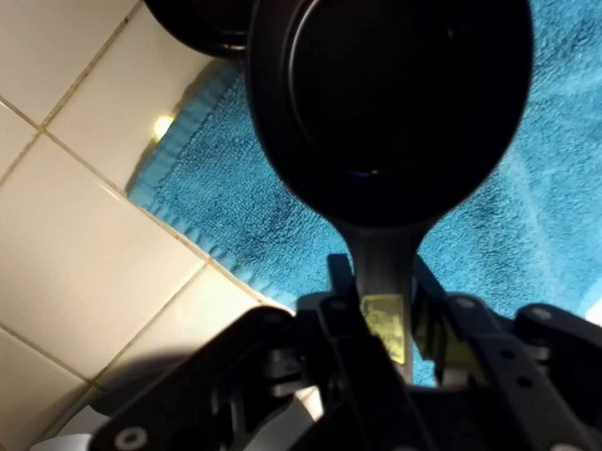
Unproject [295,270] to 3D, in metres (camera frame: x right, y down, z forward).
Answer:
(-0.003, 0.026, 0.266)

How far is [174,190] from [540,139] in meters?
0.206

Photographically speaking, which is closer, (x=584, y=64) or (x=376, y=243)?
(x=376, y=243)

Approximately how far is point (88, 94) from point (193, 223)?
84 mm

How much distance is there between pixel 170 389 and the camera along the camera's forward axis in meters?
0.094

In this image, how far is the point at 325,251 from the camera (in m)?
0.263

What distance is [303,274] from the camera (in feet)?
0.880

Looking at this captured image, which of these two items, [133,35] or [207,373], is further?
[133,35]

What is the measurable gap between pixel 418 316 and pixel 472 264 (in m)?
0.149

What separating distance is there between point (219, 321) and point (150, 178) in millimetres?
97

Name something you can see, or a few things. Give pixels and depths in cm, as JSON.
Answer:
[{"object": "held pot", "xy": [390, 113], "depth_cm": 14.9}]

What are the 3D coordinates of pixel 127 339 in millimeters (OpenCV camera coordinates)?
(-107, 70, 282)

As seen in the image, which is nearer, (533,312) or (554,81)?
(533,312)

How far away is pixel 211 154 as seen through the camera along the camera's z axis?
0.240m

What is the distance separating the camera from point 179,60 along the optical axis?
0.232 metres

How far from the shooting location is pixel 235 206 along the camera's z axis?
0.255 meters

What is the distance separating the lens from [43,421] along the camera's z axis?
0.297 m

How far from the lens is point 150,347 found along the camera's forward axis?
0.936 ft
